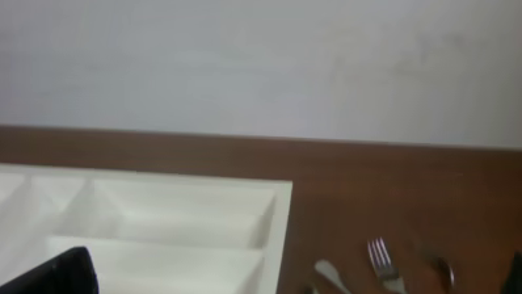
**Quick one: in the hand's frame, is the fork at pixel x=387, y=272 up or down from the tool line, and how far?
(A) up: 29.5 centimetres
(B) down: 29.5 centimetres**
(B)

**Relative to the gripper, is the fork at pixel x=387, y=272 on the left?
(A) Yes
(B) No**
(B)

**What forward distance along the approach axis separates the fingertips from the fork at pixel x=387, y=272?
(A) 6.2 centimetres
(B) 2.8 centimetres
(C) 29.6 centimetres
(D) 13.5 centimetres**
(C)

